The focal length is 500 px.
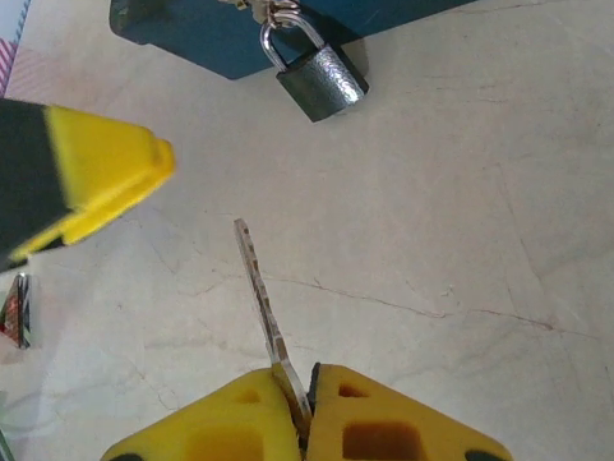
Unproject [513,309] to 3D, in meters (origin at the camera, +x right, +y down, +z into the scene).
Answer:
(0.070, 0.027, 0.173)

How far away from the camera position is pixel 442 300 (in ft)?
0.62

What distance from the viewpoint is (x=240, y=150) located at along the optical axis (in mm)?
276

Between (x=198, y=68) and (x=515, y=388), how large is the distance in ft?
0.83

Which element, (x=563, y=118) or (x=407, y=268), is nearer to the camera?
(x=563, y=118)

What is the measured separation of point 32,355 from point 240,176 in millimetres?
278

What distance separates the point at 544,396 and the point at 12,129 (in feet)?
0.61

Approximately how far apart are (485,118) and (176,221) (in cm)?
19.3

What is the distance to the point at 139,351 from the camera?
0.31 m

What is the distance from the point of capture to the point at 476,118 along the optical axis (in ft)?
0.62

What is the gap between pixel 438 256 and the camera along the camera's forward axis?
19.3 centimetres

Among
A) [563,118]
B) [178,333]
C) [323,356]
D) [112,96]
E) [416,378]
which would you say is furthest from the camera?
[112,96]

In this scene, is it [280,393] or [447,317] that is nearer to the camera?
[280,393]

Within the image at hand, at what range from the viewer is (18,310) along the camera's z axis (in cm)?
42.9

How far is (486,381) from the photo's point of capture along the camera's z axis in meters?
0.17

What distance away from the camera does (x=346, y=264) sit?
220 mm

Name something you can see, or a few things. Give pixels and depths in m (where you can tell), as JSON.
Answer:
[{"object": "key", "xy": [264, 303]}, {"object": "padlock", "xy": [322, 81], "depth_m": 0.213}]

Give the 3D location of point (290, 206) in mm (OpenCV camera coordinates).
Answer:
(-8, -12, 246)
